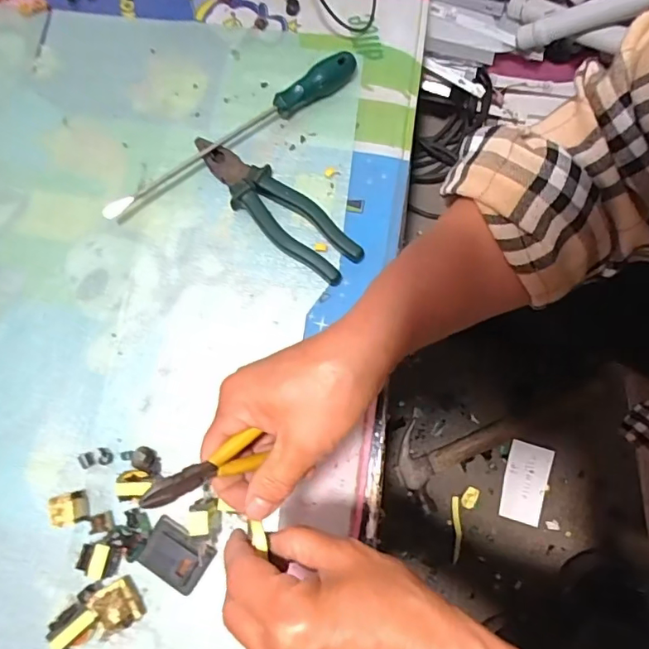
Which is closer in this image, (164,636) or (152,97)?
(164,636)

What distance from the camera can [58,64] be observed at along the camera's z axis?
1.852 feet

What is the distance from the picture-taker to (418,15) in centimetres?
58.0

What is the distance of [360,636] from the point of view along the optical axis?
236 millimetres

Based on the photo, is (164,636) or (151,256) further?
(151,256)

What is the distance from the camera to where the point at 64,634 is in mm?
440

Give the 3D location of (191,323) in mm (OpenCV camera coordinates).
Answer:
(-125, -1, 495)

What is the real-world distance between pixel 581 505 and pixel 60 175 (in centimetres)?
77.1

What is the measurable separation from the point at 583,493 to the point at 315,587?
0.619m

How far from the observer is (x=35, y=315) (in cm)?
50.5

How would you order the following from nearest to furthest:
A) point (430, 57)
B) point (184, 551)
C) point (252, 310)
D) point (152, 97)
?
point (184, 551) < point (252, 310) < point (152, 97) < point (430, 57)

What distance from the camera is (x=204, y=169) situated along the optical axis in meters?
0.524

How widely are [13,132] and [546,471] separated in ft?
2.560

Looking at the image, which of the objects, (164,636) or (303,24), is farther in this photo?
(303,24)

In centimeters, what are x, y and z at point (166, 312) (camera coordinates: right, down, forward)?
(-14.9, -1.1, 50.0)

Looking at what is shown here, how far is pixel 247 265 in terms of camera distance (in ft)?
1.671

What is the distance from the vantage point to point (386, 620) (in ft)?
0.789

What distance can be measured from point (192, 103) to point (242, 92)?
0.176ft

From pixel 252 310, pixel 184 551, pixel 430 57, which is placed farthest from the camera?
pixel 430 57

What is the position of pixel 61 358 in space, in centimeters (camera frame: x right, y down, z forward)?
(-24.8, 3.2, 49.6)

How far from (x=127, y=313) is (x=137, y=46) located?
0.968 feet

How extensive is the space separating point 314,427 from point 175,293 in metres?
0.279

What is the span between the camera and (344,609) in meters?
0.239
